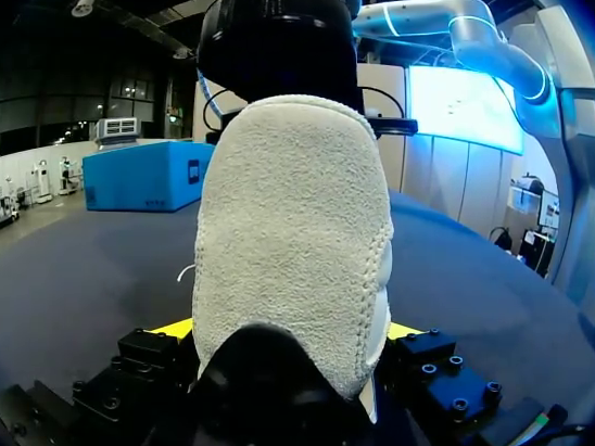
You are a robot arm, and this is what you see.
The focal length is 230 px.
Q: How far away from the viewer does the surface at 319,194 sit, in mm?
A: ~61 millimeters.
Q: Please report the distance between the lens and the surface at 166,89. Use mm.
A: ~4809 millimeters.
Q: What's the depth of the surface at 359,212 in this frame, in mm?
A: ~62 millimeters.
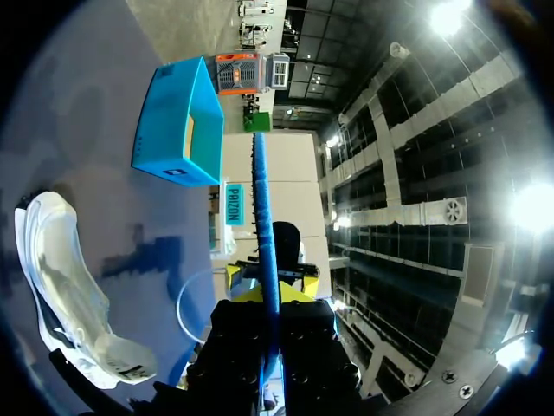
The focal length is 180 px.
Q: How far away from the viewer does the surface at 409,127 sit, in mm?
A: ~3591 millimeters.
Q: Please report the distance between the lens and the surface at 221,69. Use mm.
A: ~2182 millimeters.
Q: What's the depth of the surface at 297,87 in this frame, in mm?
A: ~6496 millimeters.
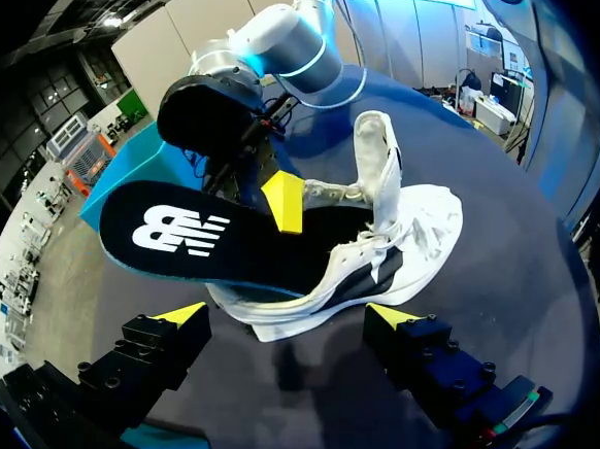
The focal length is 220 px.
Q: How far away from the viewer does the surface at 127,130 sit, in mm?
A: ~5143 millimeters.
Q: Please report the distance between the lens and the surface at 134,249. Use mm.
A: ~80 millimeters.
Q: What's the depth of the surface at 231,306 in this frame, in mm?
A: ~162 millimeters.
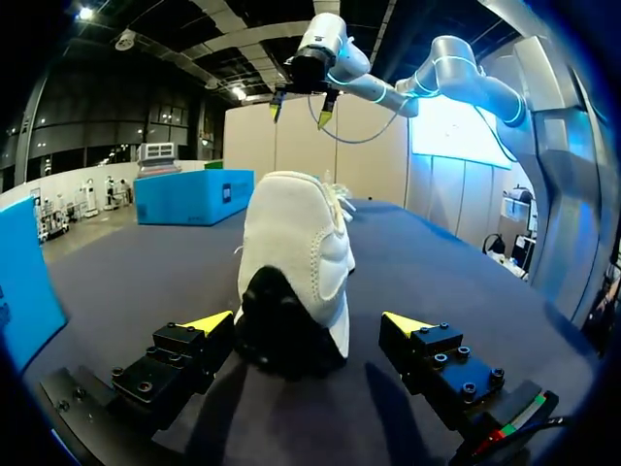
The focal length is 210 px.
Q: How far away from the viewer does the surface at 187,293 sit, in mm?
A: ~196 millimeters.
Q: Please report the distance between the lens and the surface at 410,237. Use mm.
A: ~431 millimeters.
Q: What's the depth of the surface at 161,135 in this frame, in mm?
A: ~4218 millimeters.
